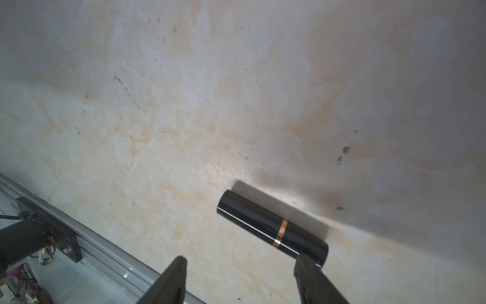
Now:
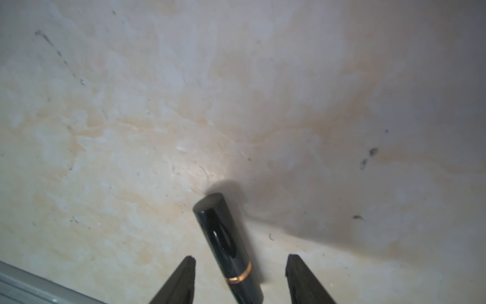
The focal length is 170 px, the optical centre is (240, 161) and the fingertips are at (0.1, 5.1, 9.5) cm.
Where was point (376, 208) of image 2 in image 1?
[355, 200]
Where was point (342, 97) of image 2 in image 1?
[313, 105]
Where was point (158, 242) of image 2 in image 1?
[186, 222]
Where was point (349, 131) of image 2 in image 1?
[323, 132]
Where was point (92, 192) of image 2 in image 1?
[144, 182]
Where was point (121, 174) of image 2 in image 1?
[161, 169]
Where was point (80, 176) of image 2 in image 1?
[137, 170]
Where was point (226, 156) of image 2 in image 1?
[229, 155]
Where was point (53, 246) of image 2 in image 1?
[121, 221]
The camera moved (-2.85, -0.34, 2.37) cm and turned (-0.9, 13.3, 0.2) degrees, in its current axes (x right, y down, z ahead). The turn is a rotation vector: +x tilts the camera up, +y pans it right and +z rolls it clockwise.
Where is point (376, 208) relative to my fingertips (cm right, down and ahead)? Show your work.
Same point in image 1: (355, 200)
Lens distortion: small
Corrected for the turn = (355, 200) rotated by (0.9, -13.3, -0.2) degrees = (304, 193)
Parallax in x = 304 - 376 = -72 px
Pixels from centre = 304 - 240 = 64 px
Depth = (focal length * move right - pixels from centre * move ahead) / parallax = (170 * (-2.85) - 64 * 2.37) / (-72) = (-484.5 - 151.68) / (-72) = -636.18 / (-72) = 8.8 cm
Right of the camera ~ 7.0 cm
Down from the camera ~ 2.2 cm
Offset = (right, down, depth) - fingertips = (7.0, 2.2, 8.8) - (0.1, 5.1, 9.5) = (6.9, -2.9, -0.7) cm
Would closing now pinch that exact spot? no
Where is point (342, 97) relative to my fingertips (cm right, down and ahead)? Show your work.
Same point in image 1: (313, 105)
Lens distortion: small
Corrected for the turn = (313, 105) rotated by (0.9, -13.3, -0.2) degrees = (270, 106)
Parallax in x = 270 - 342 = -72 px
Pixels from centre = 270 - 240 = 30 px
Depth = (focal length * move right - pixels from centre * move ahead) / parallax = (170 * (-2.85) - 30 * 2.37) / (-72) = (-484.5 - 71.1) / (-72) = -555.6 / (-72) = 7.7 cm
Right of the camera ~ 4.6 cm
Down from the camera ~ -2.7 cm
Offset = (right, down, depth) - fingertips = (4.6, -2.7, 7.7) - (0.1, 5.1, 9.5) = (4.5, -7.8, -1.8) cm
Would closing now pinch that exact spot? no
